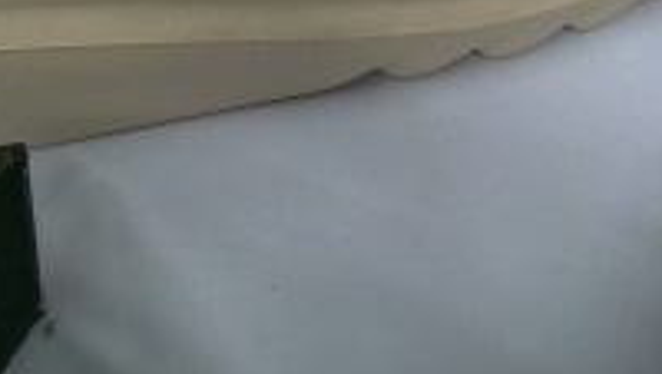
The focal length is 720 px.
In three-dimensional space, how far apart are the spot at pixel (47,372) and the spot at pixel (551,206)? A rough figure will do. Tell me briefly. -> Best guess: 78 mm.
Give me the depth of the spot at pixel (660,100). A rough figure will do. Answer in a sentence. -> The depth is 119 mm.
Check: the spot at pixel (266,312) nearer than 80 mm to camera? (Y/N) -> N
Tell me how far into the scene the spot at pixel (484,77) sits, measured from the camera. A rough figure will do. Tell me briefly. -> Estimated at 121 mm.
Estimate the distance between the camera and the spot at pixel (47,372). A rough figure will do. Answer in a sentence. -> It's 103 mm away.
